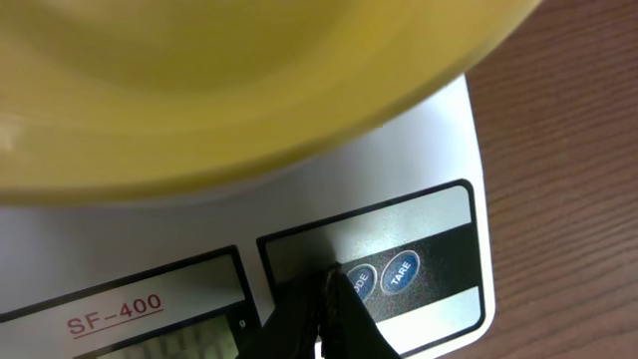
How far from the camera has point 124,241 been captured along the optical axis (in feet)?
0.267

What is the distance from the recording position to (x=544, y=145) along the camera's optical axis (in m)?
0.131

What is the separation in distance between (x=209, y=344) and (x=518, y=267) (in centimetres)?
12.1

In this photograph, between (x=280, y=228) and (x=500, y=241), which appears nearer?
(x=280, y=228)

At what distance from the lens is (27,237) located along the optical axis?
7.7 cm

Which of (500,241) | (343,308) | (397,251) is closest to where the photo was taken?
(343,308)

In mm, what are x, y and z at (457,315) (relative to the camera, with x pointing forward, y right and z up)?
(109, 46, -46)

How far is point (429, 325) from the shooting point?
0.108 metres

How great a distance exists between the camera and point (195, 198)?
0.083m

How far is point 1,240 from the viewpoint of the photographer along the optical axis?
76mm

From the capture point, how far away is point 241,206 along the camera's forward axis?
3.41 inches

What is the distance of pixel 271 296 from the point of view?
9.3 cm

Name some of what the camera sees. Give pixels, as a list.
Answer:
- blue MODE button [360,281]

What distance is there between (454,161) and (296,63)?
5.5 cm

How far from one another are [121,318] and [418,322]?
8.8 centimetres

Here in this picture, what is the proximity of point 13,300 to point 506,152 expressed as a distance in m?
0.161

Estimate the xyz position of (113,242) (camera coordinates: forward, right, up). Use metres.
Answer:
(0.081, -0.053, -0.016)

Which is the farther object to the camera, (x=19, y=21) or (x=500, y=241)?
(x=500, y=241)
